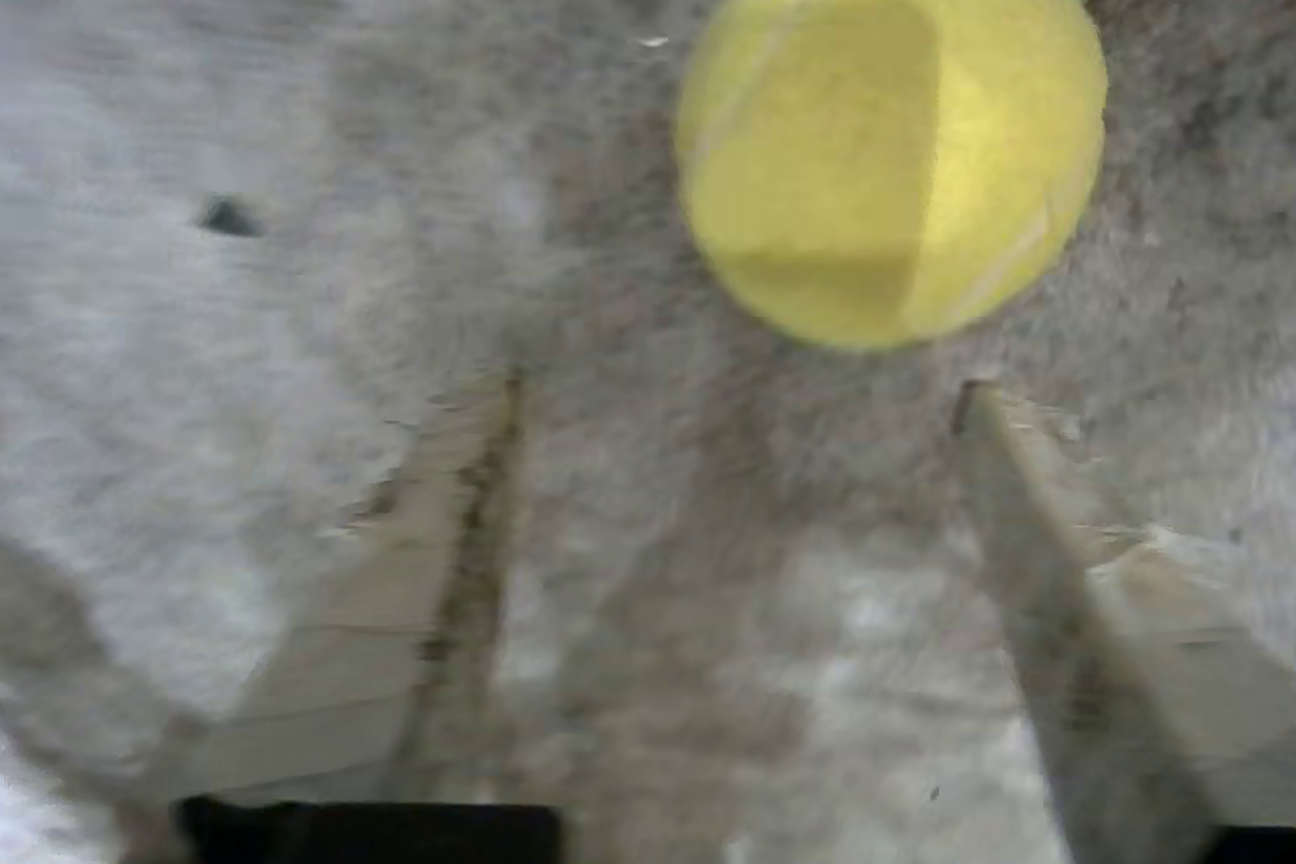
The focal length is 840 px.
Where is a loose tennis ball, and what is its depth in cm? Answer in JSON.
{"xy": [890, 159], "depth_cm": 12.1}
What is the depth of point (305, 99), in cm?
20.7
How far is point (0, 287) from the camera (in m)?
0.276
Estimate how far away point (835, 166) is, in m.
0.124
